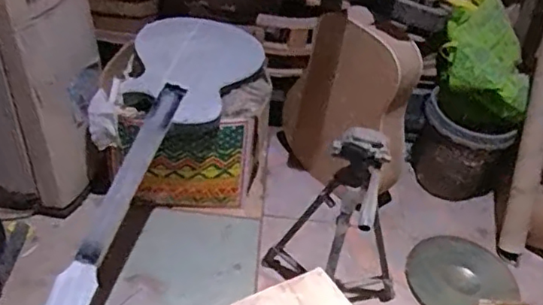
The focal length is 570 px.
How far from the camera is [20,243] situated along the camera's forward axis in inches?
55.26

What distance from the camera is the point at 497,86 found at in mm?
1423

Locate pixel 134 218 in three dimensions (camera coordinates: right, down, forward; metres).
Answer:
(-0.342, 0.167, 1.455)

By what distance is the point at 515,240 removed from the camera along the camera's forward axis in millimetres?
1504

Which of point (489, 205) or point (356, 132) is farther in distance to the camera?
point (489, 205)

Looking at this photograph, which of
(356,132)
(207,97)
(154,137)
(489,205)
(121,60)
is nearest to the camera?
(356,132)

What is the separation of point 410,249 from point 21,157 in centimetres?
100.4

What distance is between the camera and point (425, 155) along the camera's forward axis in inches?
64.49

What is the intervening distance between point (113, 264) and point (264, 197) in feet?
1.47

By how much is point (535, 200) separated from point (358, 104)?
523 mm

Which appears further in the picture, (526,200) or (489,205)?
(489,205)

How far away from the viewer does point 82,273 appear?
1.01 meters

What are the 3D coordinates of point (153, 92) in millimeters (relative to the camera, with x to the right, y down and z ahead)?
(-281, -145, 1400)

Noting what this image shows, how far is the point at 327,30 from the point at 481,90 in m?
0.43

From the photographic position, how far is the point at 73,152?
4.626 ft

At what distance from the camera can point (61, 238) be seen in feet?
4.57

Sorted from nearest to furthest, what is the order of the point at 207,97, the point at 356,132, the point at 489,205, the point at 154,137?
the point at 356,132, the point at 154,137, the point at 207,97, the point at 489,205

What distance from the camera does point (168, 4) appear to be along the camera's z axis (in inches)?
62.89

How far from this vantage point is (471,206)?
1652 millimetres

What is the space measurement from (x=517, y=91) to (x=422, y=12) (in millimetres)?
371

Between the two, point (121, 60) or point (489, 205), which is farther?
point (489, 205)

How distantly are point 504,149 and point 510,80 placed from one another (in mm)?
190

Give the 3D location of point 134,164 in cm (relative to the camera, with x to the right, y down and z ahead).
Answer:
(-27.6, 2.5, 118.1)
